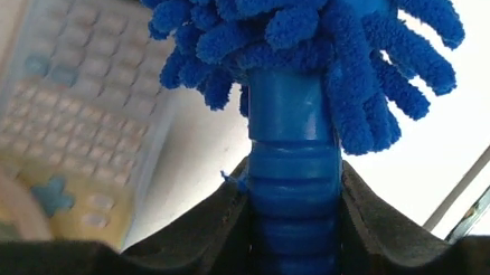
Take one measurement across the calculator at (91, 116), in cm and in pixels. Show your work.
Actual span ~ 7.9 cm
Opposite edges: (1, 85), (163, 142)
Apparent span = sqrt((163 - 1)**2 + (142 - 85)**2) = 172 px
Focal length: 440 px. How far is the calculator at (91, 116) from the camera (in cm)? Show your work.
Depth = focal length * actual span / apparent span = 440 * 7.9 / 172 = 20.2 cm
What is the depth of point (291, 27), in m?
0.099
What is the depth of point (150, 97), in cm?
21.4
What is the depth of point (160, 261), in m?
0.068
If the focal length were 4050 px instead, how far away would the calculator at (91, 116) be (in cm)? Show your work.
Depth = focal length * actual span / apparent span = 4050 * 7.9 / 172 = 186.0 cm
